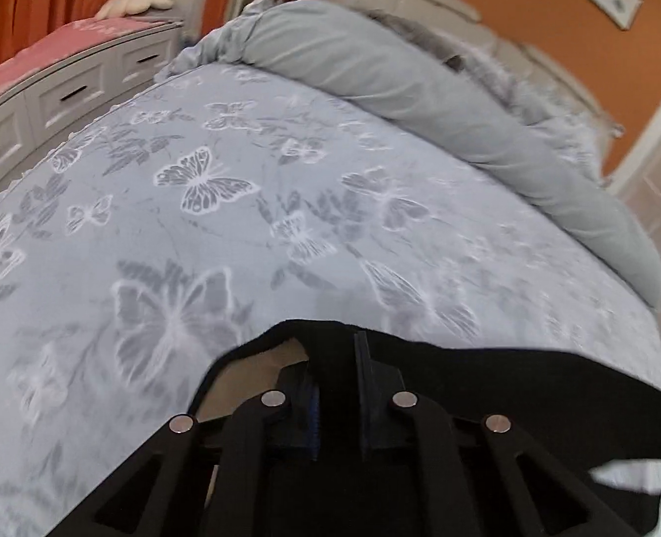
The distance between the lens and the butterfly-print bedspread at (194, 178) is 0.35 m.
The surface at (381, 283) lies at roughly 0.34 m from the camera.
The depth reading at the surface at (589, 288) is 0.53 m.
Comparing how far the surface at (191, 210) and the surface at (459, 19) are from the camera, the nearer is the surface at (191, 210).
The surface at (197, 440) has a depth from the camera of 0.06 m.
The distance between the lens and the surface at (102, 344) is 0.20 m.
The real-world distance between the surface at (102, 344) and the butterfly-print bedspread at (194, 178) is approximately 0.24 m.
